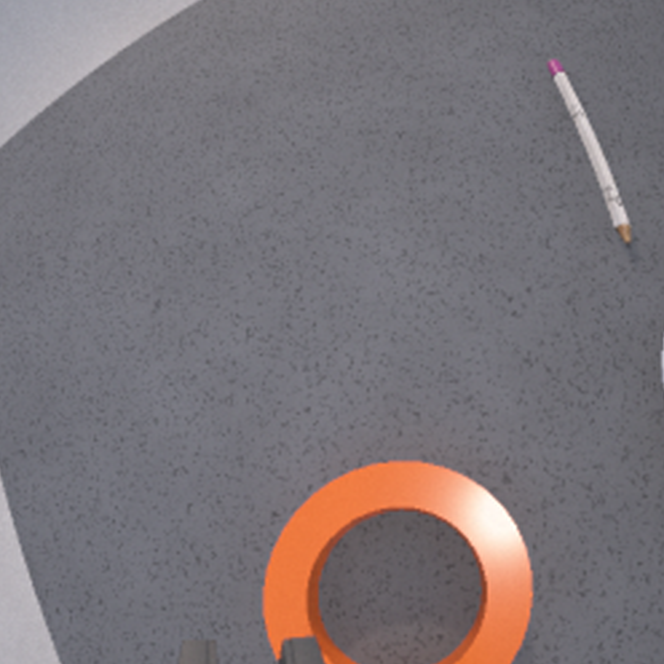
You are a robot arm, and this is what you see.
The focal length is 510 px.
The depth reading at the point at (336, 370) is 25.7 cm.
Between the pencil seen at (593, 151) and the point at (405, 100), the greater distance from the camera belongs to the point at (405, 100).
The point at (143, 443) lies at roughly 26.2 cm from the camera.
